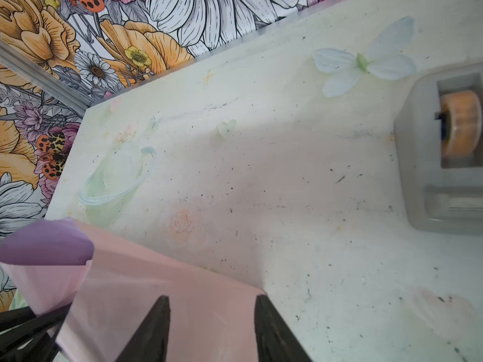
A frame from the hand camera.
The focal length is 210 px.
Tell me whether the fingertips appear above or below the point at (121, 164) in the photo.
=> Below
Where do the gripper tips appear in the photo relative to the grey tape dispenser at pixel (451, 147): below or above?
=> Below
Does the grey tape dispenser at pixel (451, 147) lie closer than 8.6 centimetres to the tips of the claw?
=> No
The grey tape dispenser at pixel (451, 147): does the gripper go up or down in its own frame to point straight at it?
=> Up
